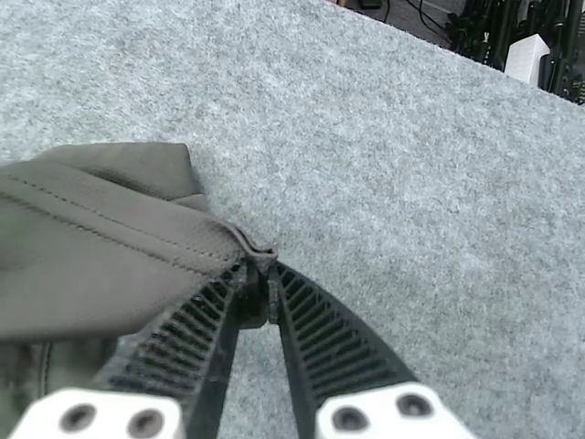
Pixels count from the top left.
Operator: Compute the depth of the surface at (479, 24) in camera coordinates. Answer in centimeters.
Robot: 100.5 cm or so.
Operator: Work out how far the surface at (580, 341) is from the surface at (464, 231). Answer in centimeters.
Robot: Best guess: 6.8 cm.
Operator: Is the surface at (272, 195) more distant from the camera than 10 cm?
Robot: Yes.
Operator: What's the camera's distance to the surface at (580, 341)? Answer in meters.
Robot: The depth is 0.183 m.
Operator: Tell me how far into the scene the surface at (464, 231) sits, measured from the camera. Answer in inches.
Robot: Close to 7.7 in.
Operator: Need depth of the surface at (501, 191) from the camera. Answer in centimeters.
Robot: About 20.2 cm.
